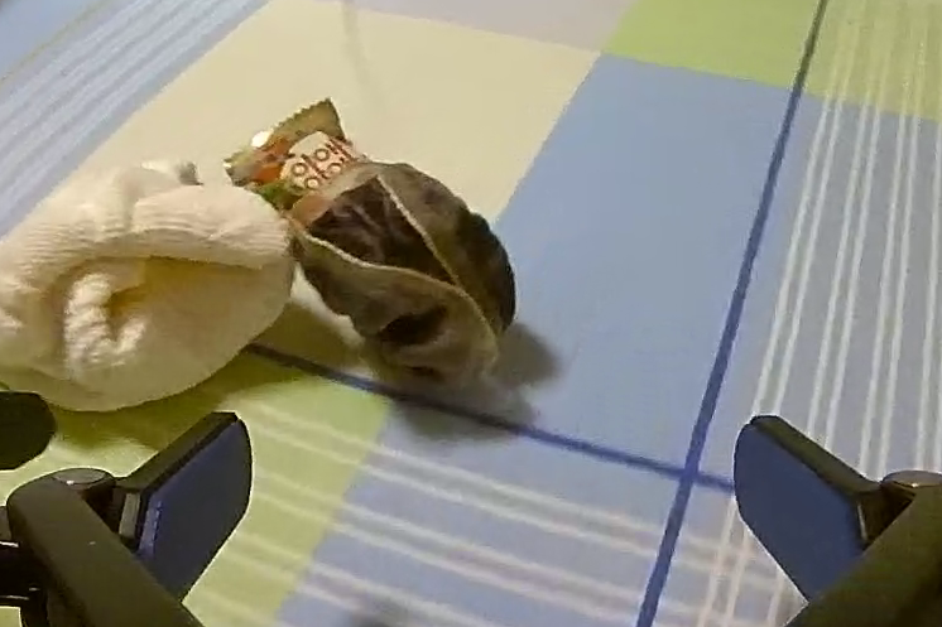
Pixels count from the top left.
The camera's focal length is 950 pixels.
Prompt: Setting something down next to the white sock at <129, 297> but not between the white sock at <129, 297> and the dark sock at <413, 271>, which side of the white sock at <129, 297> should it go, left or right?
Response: Left.

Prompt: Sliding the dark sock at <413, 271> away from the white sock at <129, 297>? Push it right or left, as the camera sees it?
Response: Right.

